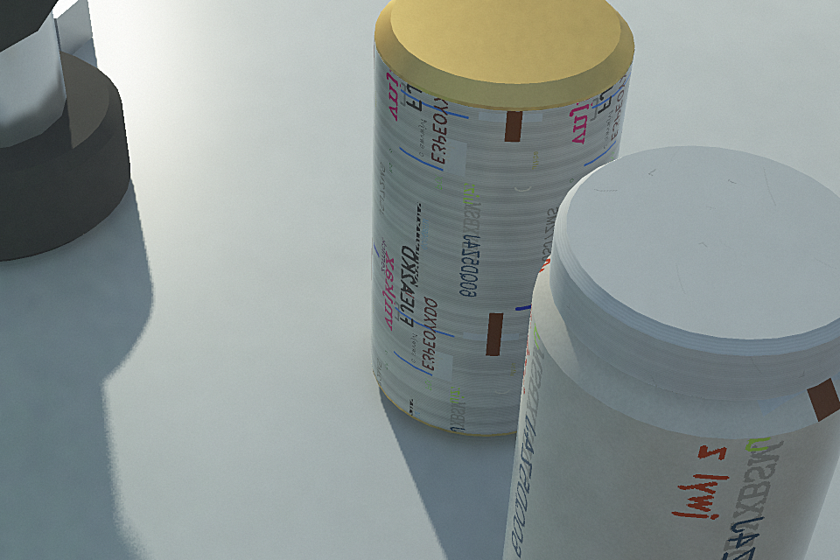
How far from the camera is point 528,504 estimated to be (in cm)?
28.9

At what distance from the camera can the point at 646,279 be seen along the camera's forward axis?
0.806 ft

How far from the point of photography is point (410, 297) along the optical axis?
0.374 metres

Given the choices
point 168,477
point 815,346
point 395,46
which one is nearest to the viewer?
point 815,346

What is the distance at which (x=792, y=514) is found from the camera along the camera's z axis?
0.266m

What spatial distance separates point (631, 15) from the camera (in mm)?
592

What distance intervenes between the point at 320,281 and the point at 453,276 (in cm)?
10.2

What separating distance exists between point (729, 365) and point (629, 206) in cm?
4.1

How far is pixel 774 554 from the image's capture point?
0.273m

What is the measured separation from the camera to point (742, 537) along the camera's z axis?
10.40 inches

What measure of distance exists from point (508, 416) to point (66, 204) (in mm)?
165

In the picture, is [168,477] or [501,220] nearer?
[501,220]

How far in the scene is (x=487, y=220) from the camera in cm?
34.6

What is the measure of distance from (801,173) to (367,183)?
24.3 cm

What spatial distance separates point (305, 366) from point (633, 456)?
186 millimetres

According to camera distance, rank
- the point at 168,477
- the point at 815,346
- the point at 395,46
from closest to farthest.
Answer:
the point at 815,346
the point at 395,46
the point at 168,477

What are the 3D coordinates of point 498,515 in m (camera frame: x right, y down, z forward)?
(0.022, 0.066, 0.382)

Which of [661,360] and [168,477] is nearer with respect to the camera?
[661,360]

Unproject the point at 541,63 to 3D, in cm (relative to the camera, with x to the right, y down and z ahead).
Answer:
(2.9, -5.2, 33.1)

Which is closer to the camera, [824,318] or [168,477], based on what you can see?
[824,318]

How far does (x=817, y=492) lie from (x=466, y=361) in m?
0.129

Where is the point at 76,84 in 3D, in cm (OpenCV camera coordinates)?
(-11.9, -6.8, 47.5)

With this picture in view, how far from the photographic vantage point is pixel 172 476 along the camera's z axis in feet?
1.275
